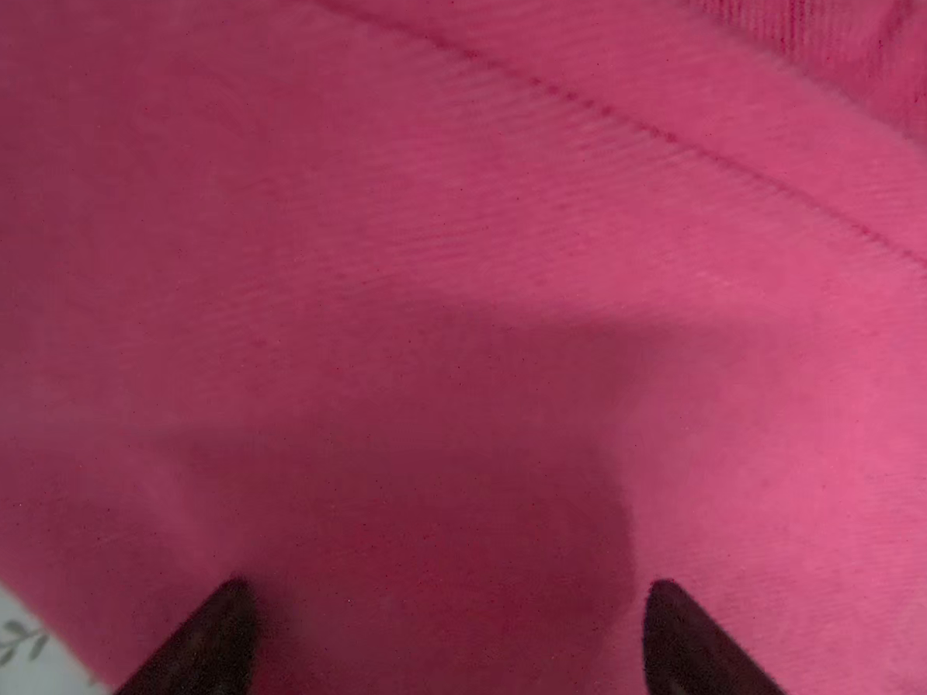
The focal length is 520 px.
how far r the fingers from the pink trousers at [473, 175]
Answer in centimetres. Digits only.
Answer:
7.2
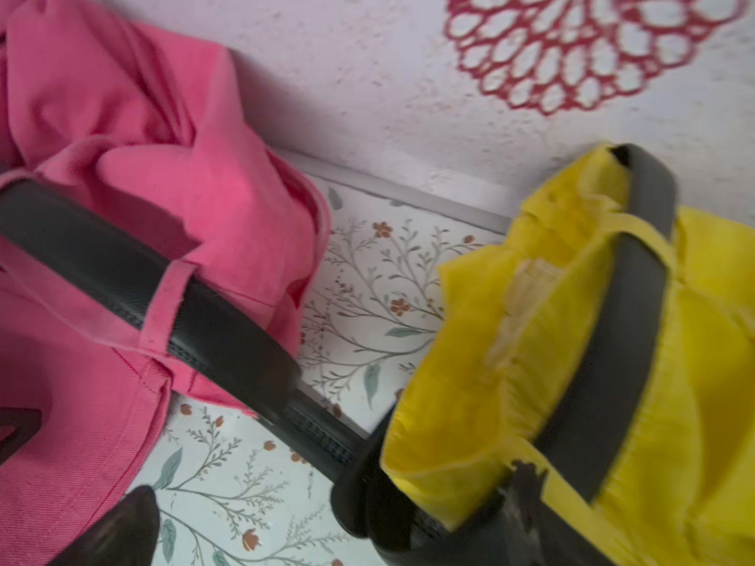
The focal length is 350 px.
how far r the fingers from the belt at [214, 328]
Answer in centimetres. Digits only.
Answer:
10.4
